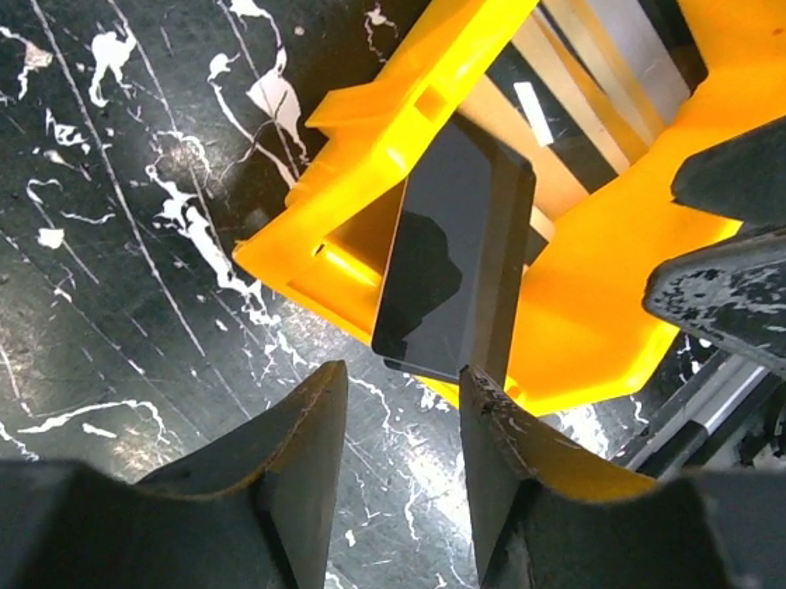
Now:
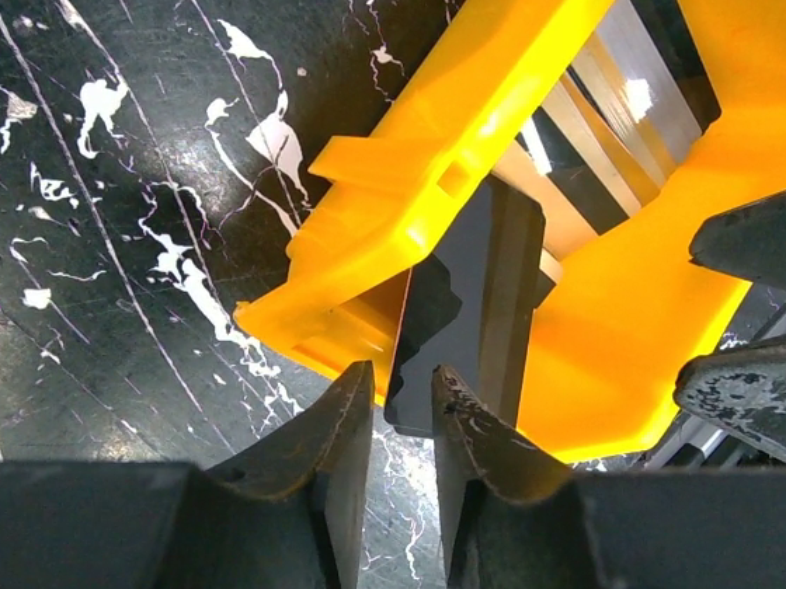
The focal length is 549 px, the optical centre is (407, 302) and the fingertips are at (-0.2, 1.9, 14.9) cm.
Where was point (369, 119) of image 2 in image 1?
[364, 78]
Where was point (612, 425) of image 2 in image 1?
[601, 370]
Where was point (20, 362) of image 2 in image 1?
[35, 298]
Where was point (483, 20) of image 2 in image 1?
out of view
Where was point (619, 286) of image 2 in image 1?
[609, 241]
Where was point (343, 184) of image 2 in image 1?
[336, 133]
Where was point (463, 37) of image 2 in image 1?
out of view
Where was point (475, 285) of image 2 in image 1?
[473, 255]
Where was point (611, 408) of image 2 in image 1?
[599, 355]
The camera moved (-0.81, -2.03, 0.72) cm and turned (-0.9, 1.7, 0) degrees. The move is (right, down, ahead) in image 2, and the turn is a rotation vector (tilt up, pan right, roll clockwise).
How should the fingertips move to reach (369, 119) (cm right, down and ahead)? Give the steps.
Match in image 1: (364, 78)
Lens distortion: small
Without the rotation = (364, 78) rotated by (0.9, -1.7, 0) degrees = (347, 67)
Parallax in y = 67 - 119 = -52 px
Pixels from centre = 67 - 302 = -235 px
Depth = (focal length * move down - pixels from centre * move ahead) / parallax = (549 * (-2.03) - (-235) * 0.72) / (-52) = (-1114.47 - (-169.2)) / (-52) = -945.27 / (-52) = 18.2 cm
Right of the camera = (x - centre x) * depth / focal length = (369 - 407) * 18.2 / 549 = -1.3 cm
Down from the camera = (y - centre y) * depth / focal length = (119 - 302) * 18.2 / 549 = -6.1 cm
From the fingertips = (right, down, depth) - fingertips = (-1.3, -6.1, 18.2) - (-0.2, 1.9, 14.9) = (-1.1, -8.0, 3.3) cm
Would closing now pinch that exact spot? no
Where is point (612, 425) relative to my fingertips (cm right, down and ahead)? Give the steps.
Match in image 1: (601, 370)
Lens distortion: small
Without the rotation = (601, 370) rotated by (0.9, -1.7, 0) degrees = (583, 361)
Parallax in y = 361 - 425 = -64 px
Pixels from centre = 361 - 302 = 59 px
Depth = (focal length * move down - pixels from centre * move ahead) / parallax = (549 * (-2.03) - 59 * 0.72) / (-64) = (-1114.47 - 42.48) / (-64) = -1156.95 / (-64) = 18.1 cm
Right of the camera = (x - centre x) * depth / focal length = (612 - 407) * 18.1 / 549 = 6.8 cm
Down from the camera = (y - centre y) * depth / focal length = (425 - 302) * 18.1 / 549 = 4.1 cm
From the fingertips = (right, down, depth) - fingertips = (6.8, 4.1, 18.1) - (-0.2, 1.9, 14.9) = (7.0, 2.2, 3.2) cm
Would closing now pinch that exact spot? no
